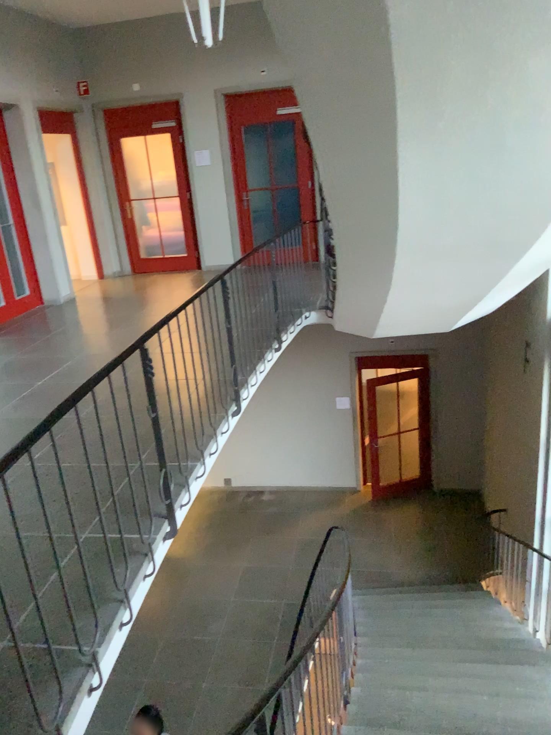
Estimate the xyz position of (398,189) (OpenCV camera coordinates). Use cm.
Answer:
(56, -76, 274)

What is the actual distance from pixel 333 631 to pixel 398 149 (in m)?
2.31

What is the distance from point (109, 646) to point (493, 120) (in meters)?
2.38

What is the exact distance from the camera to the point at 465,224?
3.10m

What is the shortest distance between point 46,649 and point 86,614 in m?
0.20

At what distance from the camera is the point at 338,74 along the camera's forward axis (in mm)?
2053

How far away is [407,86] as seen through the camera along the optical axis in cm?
201

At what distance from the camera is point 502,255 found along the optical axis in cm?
362

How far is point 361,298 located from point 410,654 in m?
2.84

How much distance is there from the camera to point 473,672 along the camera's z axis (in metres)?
4.55

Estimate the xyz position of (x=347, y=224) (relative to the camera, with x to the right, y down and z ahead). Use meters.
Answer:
(0.41, -0.75, 3.38)

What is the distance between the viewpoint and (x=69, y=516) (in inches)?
74.4

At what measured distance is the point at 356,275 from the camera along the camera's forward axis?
429 centimetres

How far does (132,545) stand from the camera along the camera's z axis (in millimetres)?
2828

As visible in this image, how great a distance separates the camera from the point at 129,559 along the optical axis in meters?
2.75

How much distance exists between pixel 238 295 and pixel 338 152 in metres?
1.91

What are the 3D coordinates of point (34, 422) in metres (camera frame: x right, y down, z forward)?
(-1.68, 0.44, 4.26)
